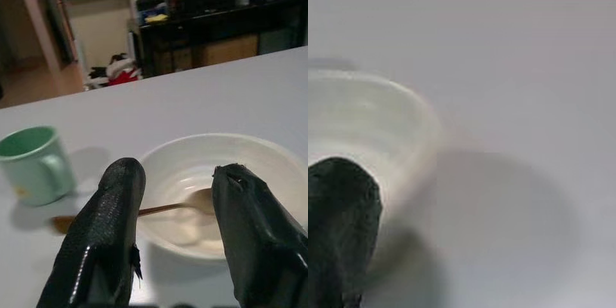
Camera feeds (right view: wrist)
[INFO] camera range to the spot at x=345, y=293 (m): 0.09
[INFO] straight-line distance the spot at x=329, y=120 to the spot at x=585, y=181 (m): 0.14
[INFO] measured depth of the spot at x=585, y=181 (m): 0.32
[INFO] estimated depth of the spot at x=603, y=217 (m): 0.29
